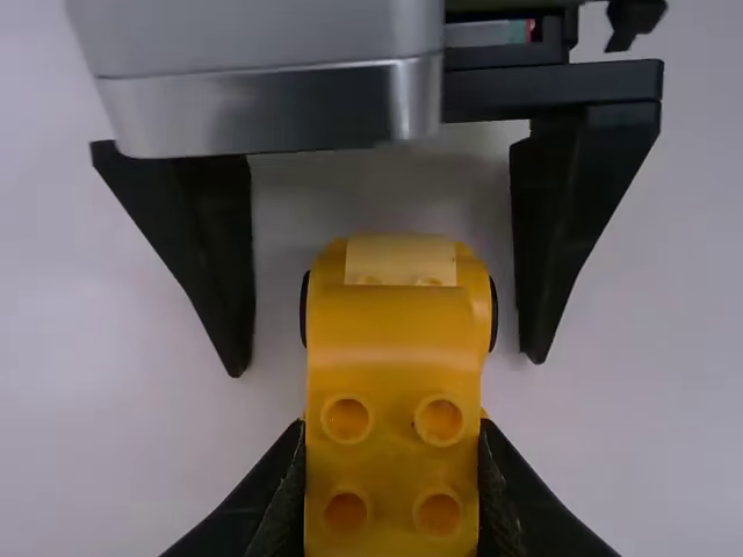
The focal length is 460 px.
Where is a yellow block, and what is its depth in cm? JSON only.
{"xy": [398, 348], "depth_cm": 8.5}
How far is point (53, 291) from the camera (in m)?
0.169
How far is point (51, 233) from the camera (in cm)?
17.6
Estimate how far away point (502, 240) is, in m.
0.175
